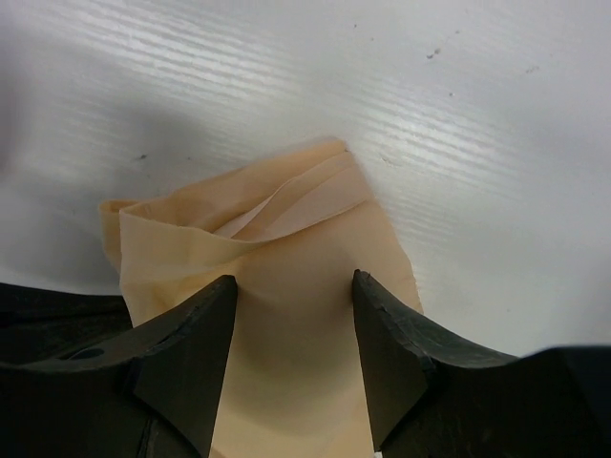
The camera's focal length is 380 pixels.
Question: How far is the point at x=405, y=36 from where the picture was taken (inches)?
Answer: 6.4 inches.

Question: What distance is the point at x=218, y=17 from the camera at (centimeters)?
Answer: 16.1 centimeters.

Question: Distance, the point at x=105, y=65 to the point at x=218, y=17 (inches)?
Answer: 2.2 inches.

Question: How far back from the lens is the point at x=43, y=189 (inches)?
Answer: 7.4 inches.

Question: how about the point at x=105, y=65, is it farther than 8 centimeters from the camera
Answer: Yes.

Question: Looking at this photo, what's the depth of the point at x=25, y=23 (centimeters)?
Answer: 16.3 centimeters.

